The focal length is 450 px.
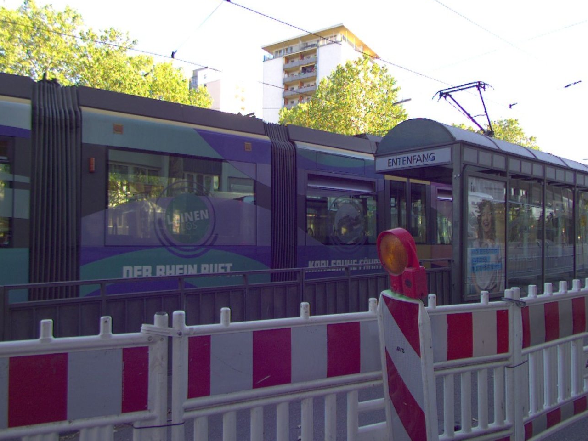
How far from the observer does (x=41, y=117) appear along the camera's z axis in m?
5.25

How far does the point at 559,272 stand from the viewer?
3452 mm

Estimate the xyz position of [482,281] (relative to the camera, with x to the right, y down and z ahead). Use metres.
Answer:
(2.93, 0.91, 7.23)

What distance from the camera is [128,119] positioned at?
19.5 ft

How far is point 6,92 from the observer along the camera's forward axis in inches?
209

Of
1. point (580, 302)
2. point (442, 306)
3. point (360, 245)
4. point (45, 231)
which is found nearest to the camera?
point (580, 302)

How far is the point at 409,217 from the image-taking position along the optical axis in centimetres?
992

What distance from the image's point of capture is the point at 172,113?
6.56 meters

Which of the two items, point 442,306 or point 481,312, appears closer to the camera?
point 442,306

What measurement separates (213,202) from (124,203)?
1354mm

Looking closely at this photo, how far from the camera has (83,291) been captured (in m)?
5.50

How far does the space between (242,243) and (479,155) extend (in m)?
3.95

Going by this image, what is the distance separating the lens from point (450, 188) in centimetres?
685

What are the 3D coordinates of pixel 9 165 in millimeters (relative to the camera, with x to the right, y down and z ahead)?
(-3330, -626, 5112)

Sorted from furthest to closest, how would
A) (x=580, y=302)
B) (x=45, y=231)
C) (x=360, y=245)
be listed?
(x=360, y=245) > (x=45, y=231) > (x=580, y=302)

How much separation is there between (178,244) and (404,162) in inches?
151

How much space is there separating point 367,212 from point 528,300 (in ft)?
11.5

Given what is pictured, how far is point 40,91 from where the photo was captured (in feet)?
18.1

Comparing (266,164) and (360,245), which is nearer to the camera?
(266,164)

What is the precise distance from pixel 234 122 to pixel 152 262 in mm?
2529

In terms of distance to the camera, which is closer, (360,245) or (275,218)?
(275,218)

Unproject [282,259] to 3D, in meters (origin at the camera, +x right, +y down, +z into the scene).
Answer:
(-0.20, 0.61, 7.43)

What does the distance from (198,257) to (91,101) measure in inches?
98.0
